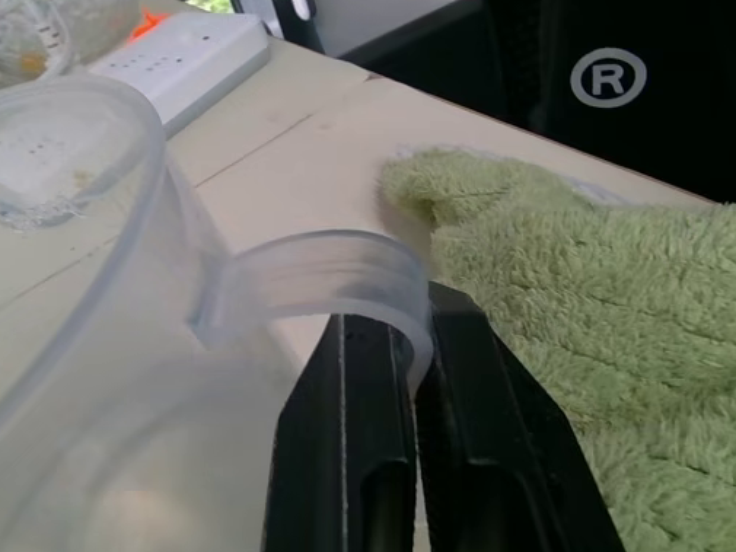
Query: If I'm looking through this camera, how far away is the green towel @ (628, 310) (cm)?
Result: 12.0
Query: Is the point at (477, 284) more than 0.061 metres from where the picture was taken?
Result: yes
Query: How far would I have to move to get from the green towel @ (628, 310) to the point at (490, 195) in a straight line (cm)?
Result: 6.6
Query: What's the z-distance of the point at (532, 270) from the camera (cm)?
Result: 13.6
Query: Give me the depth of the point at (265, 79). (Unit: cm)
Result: 36.9
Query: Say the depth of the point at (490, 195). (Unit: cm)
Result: 17.6
